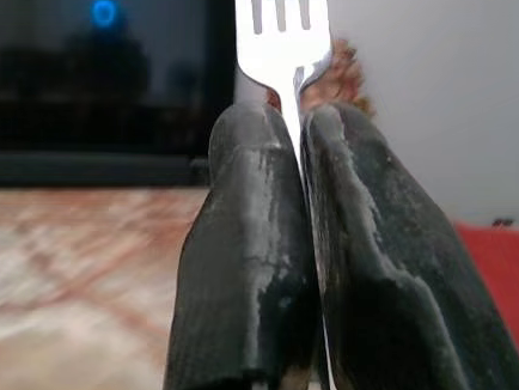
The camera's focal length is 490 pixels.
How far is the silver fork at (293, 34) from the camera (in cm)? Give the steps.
True size ≈ 2.2 cm
Endpoints: (237, 37), (329, 33)
Size in the image = √((329 − 237)² + (37 − 33)²) = 92 px
Depth = focal length × true size ÷ size in the image = 490 × 2.2 ÷ 92 = 11.7 cm
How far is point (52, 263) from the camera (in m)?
0.528
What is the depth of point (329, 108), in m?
0.090
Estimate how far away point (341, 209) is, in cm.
6.5
